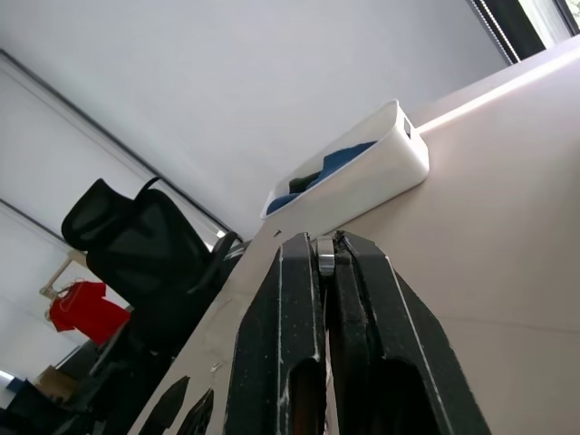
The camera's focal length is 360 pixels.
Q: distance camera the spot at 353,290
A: 0.069 m
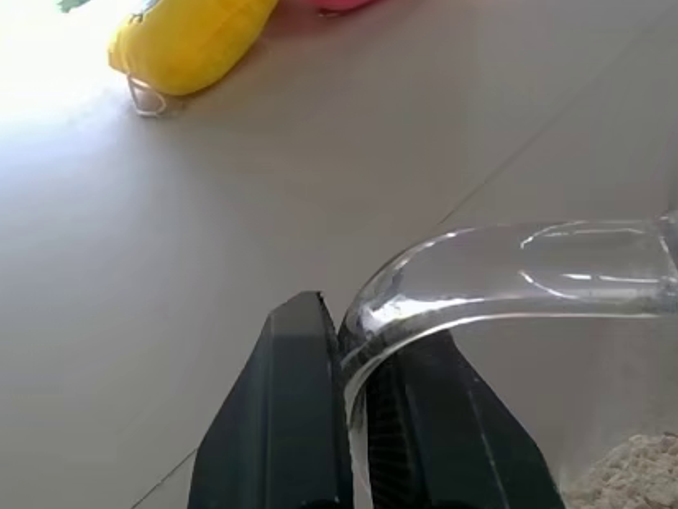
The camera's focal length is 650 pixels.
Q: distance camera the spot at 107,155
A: 0.309 m
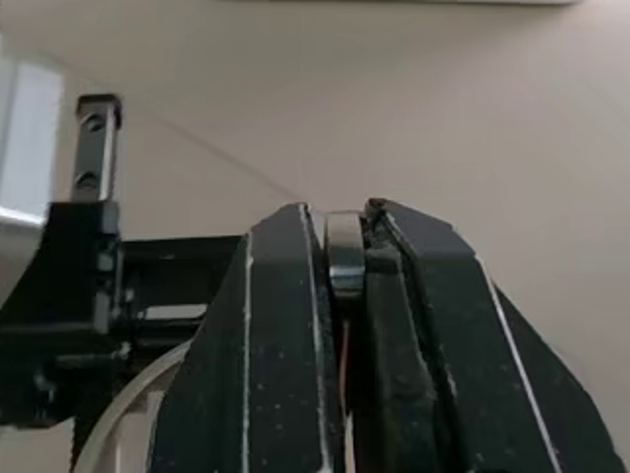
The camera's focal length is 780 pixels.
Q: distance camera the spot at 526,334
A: 0.069 m
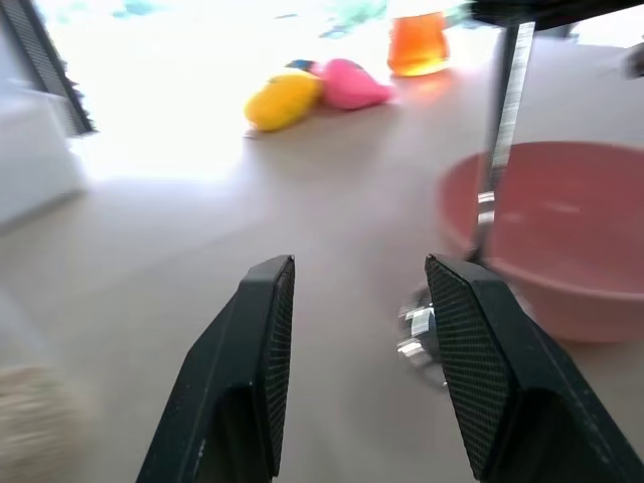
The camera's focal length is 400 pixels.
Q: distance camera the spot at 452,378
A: 0.082 m
